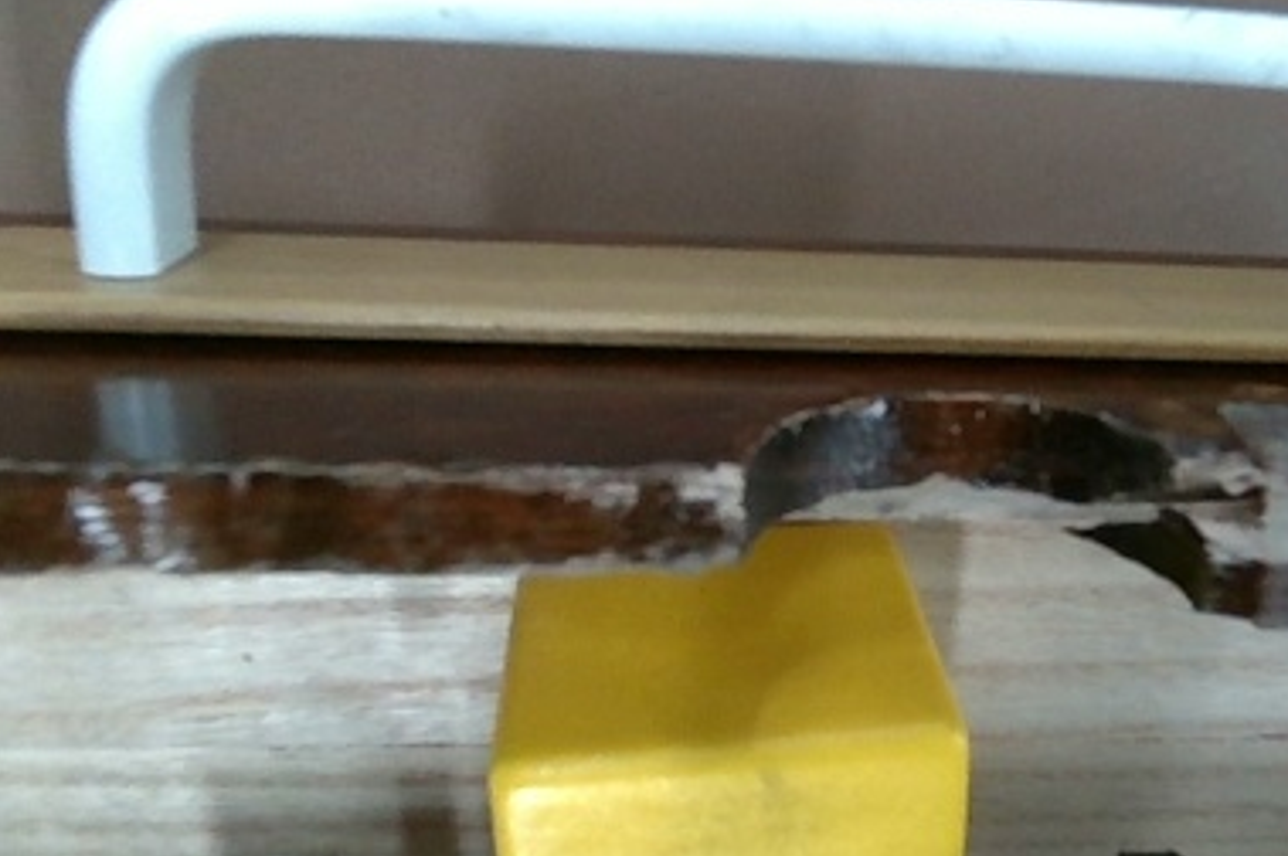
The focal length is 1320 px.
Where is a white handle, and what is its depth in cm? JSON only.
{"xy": [878, 39], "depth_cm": 12.5}
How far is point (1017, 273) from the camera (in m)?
0.146
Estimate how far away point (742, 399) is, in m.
0.116
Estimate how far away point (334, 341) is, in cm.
12.2
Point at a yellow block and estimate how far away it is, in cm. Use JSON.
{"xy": [728, 816], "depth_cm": 13.4}
